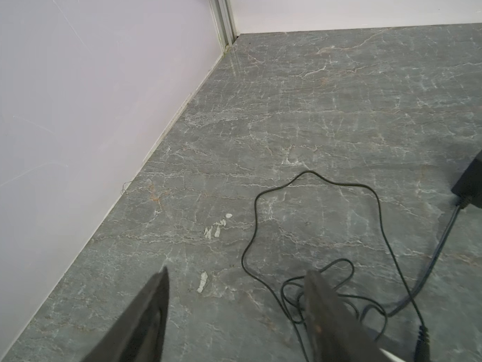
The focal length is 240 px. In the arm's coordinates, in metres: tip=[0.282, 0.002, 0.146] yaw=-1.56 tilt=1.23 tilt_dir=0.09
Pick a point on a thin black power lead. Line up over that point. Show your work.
Thin black power lead: pixel (443, 238)
Going straight down, the gripper lands at: (265, 340)
Gap right in the picture ≈ 0.160 m
Gap up in the picture ≈ 0.058 m
Picture right, in the arm's axes = (cos(yaw), sin(yaw)) = (cos(-1.56), sin(-1.56)) = (0.011, -1.000)
Picture up, in the arm's axes = (-sin(yaw), cos(yaw)) = (1.000, 0.011)
Move = gap right * picture right + gap up * picture up = 0.160 * (0.011, -1.000) + 0.058 * (1.000, 0.011) = (0.060, -0.159) m
Goal = tip + move = (0.282, 0.002) + (0.060, -0.159) = (0.342, -0.157) m
Distance to move = sqrt(0.060^2 + (-0.159)^2) = 0.170 m
Lined up to begin with (within 0.02 m)? 0.170 >= 0.02, so no
